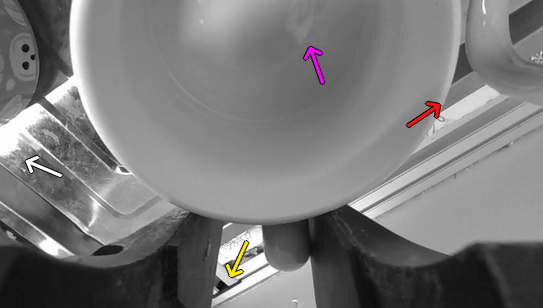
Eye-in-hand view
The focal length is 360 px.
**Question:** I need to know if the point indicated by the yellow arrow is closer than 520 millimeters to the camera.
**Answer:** yes

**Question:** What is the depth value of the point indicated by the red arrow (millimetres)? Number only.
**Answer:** 96

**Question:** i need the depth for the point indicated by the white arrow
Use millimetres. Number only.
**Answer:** 186

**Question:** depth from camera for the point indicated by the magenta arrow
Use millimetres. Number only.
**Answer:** 132

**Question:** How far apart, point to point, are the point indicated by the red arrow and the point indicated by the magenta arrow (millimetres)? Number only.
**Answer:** 55

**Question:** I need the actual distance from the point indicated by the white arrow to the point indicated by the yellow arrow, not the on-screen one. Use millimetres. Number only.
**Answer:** 150

